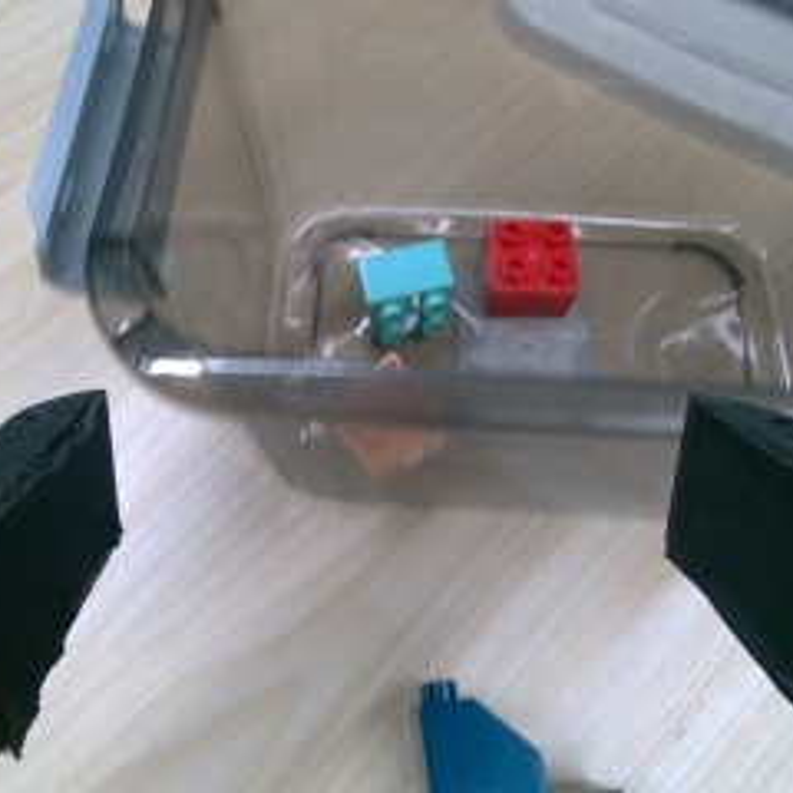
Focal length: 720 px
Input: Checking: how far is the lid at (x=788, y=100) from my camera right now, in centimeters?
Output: 31.2 centimeters
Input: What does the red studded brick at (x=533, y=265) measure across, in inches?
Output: 1.3 inches
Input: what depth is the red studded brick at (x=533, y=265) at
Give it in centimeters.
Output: 26.8 centimeters
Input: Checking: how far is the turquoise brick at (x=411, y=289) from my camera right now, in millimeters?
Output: 253 millimeters
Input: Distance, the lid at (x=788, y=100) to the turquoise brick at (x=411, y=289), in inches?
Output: 8.0 inches
